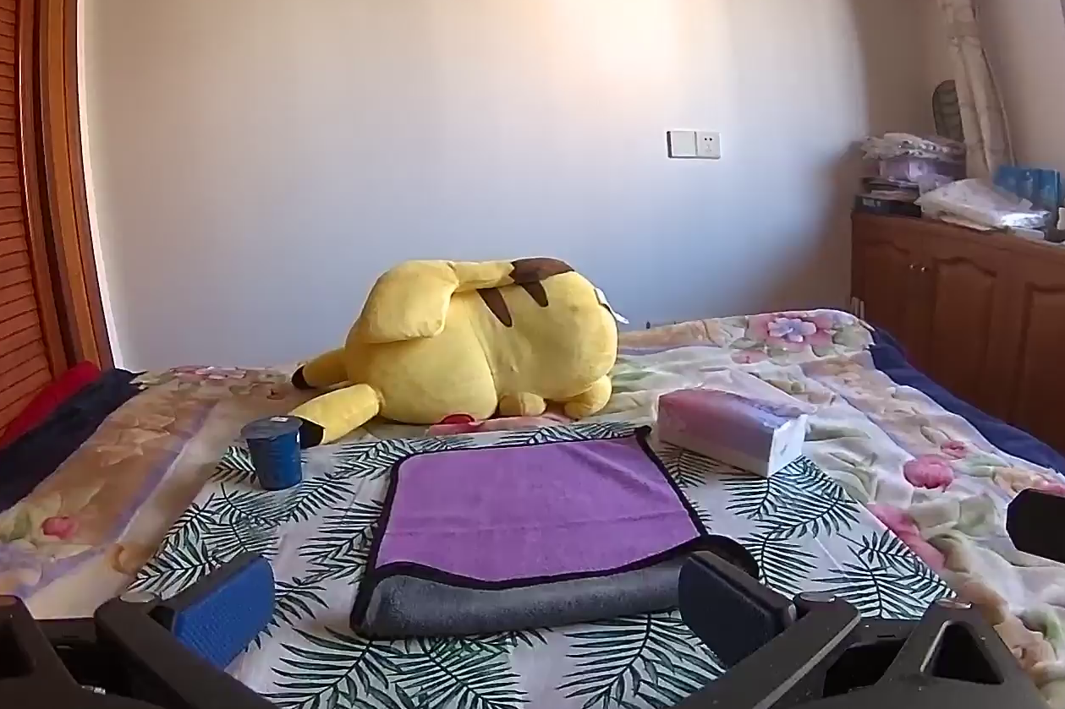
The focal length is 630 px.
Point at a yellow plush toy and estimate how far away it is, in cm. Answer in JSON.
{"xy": [481, 340], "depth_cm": 86.5}
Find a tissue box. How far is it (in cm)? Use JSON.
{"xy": [754, 434], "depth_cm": 61.3}
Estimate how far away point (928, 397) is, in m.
0.813
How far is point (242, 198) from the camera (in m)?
1.749
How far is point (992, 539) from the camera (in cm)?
46.8
